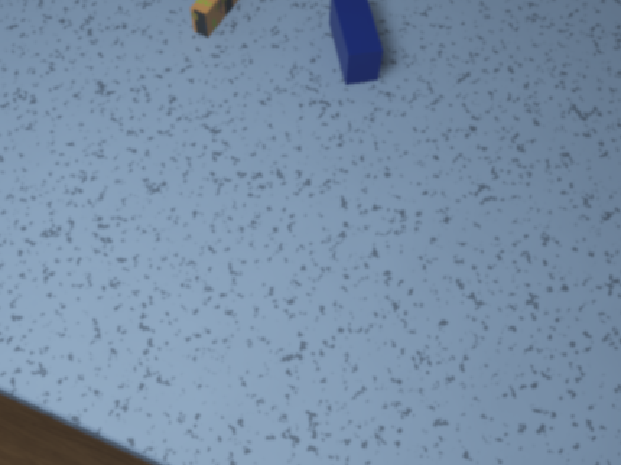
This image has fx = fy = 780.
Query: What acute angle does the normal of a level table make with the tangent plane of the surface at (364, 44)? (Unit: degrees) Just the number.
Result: 90
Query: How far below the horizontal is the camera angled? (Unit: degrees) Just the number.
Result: 63
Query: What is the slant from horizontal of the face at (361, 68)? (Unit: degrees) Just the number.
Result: 90
